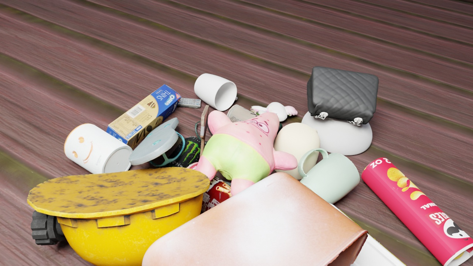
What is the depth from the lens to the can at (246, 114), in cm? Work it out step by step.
Edge pixels: (228, 110), (278, 132)
Actual span across the line of sight ≈ 13.0 cm
Apparent span = sqrt((278 - 228)^2 + (132 - 110)^2) = 55 px
Focal length ≈ 340 px
Depth = focal length * actual span / apparent span = 340 * 13.0 / 55 = 80.4 cm
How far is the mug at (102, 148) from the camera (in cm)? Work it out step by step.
Edge pixels: (69, 133), (128, 170)
Actual span across the line of sight ≈ 13.7 cm
Apparent span = sqrt((128 - 69)^2 + (170 - 133)^2) = 70 px
Depth = focal length * actual span / apparent span = 340 * 13.7 / 70 = 66.5 cm
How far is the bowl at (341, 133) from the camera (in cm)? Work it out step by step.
Edge pixels: (301, 122), (372, 135)
Actual span across the line of sight ≈ 17.9 cm
Apparent span = sqrt((372 - 301)^2 + (135 - 122)^2) = 72 px
Depth = focal length * actual span / apparent span = 340 * 17.9 / 72 = 84.5 cm
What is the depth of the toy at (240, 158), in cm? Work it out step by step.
Edge pixels: (195, 163), (297, 163)
Actual span across the line of sight ≈ 19.3 cm
Apparent span = 297 - 195 = 102 px
Depth = focal length * actual span / apparent span = 340 * 19.3 / 102 = 64.3 cm
